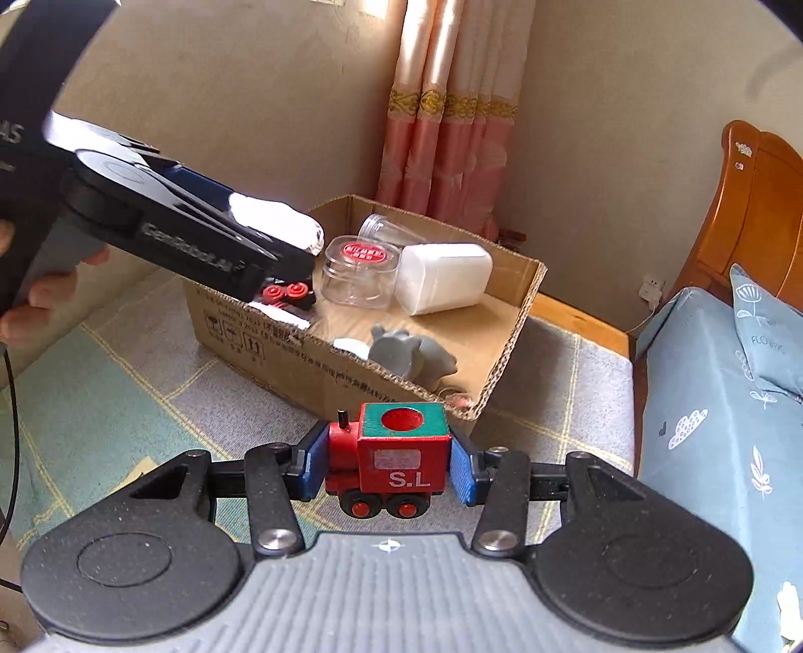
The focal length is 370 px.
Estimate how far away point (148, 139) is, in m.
0.310
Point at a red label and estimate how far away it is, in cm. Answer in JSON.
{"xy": [364, 252], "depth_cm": 36.0}
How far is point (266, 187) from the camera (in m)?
0.529
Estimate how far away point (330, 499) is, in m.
0.233
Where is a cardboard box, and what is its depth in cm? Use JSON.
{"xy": [296, 363], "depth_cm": 25.0}
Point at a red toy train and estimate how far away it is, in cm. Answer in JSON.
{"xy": [389, 459], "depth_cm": 11.5}
